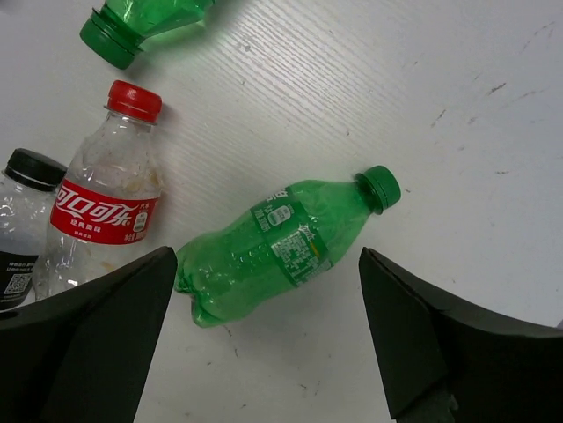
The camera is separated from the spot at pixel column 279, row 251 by 207 mm.
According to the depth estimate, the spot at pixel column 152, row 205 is 230 mm from the camera.
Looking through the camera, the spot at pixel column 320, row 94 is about 243 mm away.
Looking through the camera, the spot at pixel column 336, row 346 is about 290 mm away.
